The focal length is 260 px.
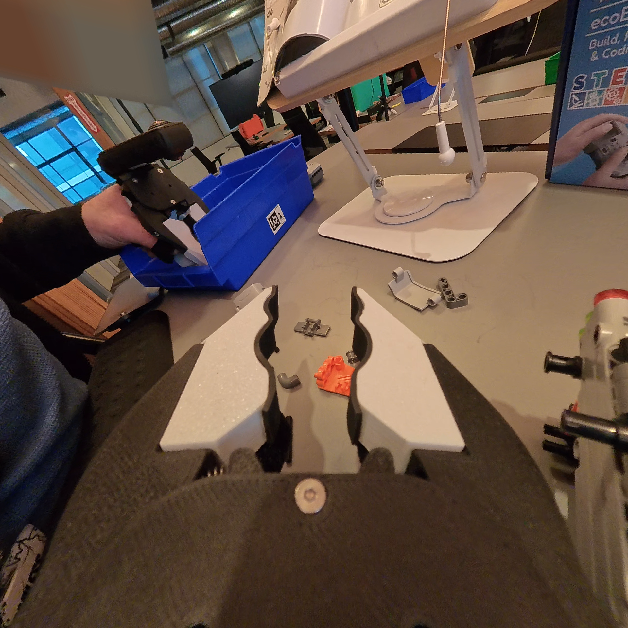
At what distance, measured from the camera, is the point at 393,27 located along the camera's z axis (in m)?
0.181

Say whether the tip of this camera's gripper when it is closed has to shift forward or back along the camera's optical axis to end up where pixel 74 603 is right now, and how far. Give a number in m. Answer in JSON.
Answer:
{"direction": "back", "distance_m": 0.115}

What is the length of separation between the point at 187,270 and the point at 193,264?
0.080 feet

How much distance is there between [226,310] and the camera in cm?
34.5

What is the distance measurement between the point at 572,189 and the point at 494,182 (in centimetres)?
7.3

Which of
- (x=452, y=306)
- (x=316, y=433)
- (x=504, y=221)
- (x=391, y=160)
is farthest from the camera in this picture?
(x=391, y=160)

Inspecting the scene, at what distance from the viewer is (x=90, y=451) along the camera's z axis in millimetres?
225

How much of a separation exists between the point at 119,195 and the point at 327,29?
0.292 metres

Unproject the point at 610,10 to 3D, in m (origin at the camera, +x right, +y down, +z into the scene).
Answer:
(0.199, -0.203, 0.177)

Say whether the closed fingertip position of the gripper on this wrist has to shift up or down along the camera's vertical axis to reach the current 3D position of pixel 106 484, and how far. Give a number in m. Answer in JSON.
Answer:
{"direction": "down", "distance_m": 0.050}

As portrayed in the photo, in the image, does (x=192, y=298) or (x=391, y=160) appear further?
(x=391, y=160)

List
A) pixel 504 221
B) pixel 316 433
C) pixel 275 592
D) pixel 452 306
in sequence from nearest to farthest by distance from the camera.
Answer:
pixel 275 592, pixel 316 433, pixel 452 306, pixel 504 221

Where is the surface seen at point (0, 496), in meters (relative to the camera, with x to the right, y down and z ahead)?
(-0.200, 0.116, 0.168)

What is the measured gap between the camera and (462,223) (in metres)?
0.274

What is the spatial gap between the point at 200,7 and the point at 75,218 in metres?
6.945

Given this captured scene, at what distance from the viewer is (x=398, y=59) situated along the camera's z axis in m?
0.201

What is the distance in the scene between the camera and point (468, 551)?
4.3 centimetres

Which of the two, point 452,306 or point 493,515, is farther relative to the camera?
point 452,306

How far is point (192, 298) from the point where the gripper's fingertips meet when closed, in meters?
0.315

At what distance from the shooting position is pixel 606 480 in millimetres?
54

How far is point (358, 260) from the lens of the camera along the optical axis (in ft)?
1.009

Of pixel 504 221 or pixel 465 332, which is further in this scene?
pixel 504 221

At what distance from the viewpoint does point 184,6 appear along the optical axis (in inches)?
171.95

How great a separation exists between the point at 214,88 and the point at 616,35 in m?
6.576

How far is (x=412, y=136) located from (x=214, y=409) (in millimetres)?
650

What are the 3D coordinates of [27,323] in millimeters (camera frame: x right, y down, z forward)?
(-329, 11, 302)

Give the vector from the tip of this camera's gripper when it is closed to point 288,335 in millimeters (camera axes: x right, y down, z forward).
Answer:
(-26, 37, 111)
